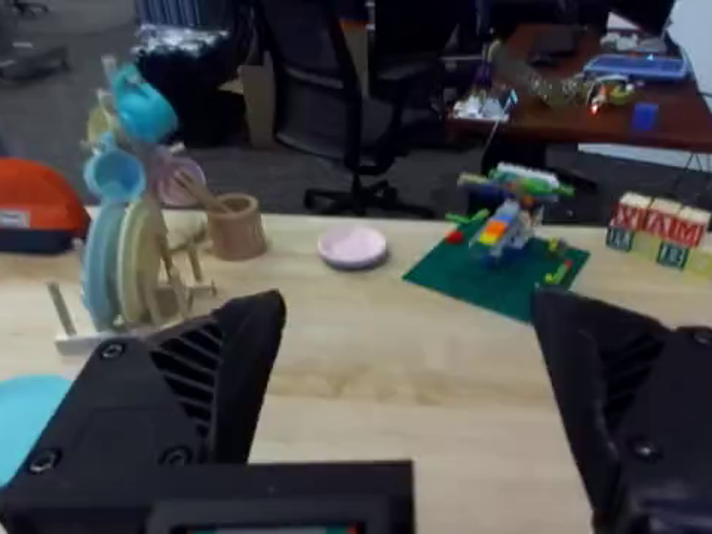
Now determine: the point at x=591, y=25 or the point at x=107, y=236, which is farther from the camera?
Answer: the point at x=591, y=25
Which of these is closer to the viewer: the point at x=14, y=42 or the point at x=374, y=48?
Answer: the point at x=374, y=48
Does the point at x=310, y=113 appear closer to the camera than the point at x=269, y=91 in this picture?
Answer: yes
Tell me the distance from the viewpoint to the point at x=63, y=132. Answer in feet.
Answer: 12.1 feet
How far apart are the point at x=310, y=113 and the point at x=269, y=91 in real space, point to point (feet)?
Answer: 4.0 feet
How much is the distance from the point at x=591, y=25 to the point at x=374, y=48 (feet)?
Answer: 3.9 feet
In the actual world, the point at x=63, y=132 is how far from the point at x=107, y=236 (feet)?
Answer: 12.2 feet
